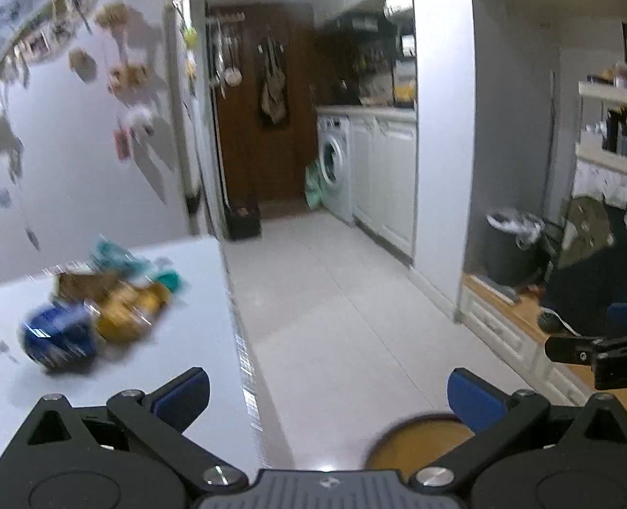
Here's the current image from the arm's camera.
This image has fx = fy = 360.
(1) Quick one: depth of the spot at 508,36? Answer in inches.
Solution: Around 43.7in.
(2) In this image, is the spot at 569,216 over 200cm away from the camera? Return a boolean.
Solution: false
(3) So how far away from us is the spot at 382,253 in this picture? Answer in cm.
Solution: About 235.8cm.
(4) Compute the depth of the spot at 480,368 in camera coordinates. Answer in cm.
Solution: The depth is 130.4cm.
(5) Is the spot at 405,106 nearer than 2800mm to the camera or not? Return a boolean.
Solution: true
